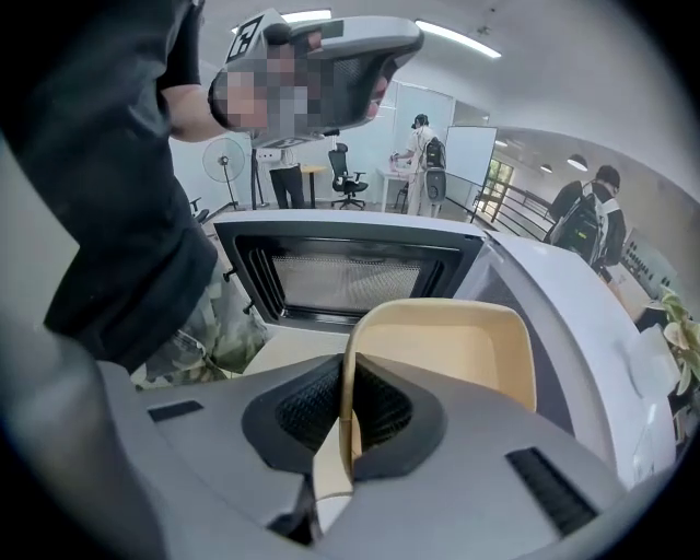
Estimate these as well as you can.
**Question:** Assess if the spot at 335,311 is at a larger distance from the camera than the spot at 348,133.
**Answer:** Nope.

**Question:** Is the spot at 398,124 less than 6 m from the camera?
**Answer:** Yep.

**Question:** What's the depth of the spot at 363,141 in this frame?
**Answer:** Roughly 2.7 m.

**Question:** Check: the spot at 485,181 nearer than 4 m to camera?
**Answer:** Yep.

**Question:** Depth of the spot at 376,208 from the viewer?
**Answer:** The depth is 3.3 m.

